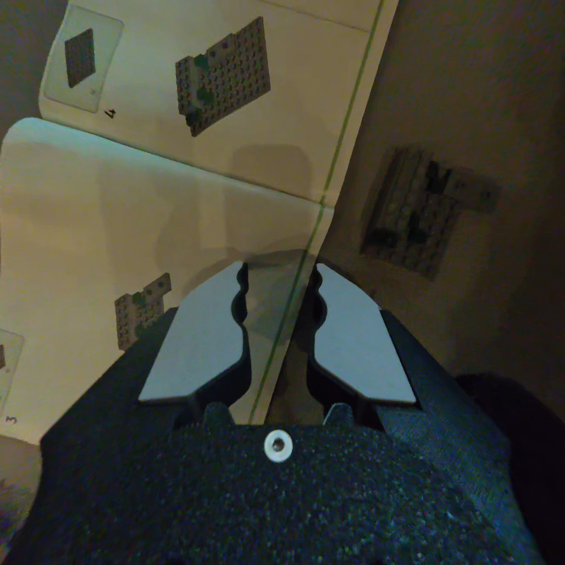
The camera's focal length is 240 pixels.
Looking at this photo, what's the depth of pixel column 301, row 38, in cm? 13.8 cm
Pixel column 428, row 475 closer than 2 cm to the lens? no
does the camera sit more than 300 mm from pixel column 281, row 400 no
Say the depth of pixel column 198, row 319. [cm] 8.7 cm
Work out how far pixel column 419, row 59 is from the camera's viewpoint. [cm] 14.2 cm
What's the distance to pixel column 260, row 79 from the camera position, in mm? 139 mm
